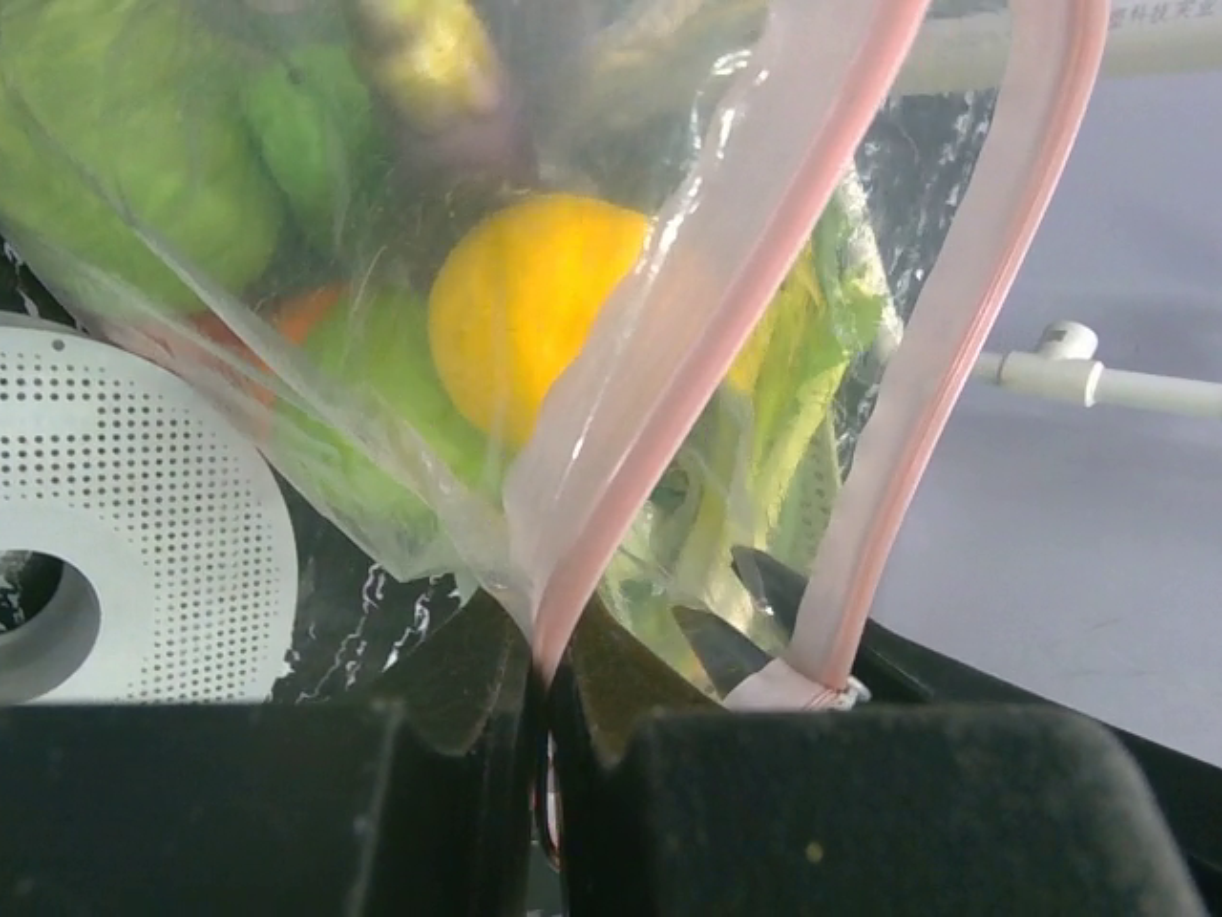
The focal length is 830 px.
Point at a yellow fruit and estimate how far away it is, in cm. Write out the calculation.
Pixel: (541, 258)
Edge pixels: (454, 402), (580, 196)
Size in pixels = sqrt((580 - 454)^2 + (402 - 196)^2) = 241 px
True size: about 5.7 cm
Depth = focal length * true size / size in pixels = 830 * 5.7 / 241 = 19.6 cm
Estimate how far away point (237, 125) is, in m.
0.22
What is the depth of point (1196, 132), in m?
0.73
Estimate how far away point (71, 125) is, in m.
0.23
